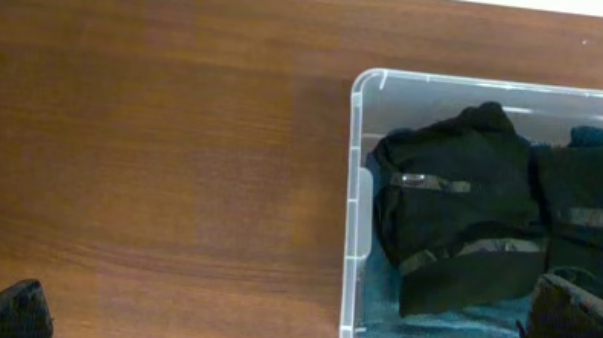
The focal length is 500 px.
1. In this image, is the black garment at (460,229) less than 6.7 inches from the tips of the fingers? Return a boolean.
false
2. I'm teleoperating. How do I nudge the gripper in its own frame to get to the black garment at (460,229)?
5.9 inches right / 8.0 inches down / 11.4 inches forward
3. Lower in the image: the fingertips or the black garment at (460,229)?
the fingertips
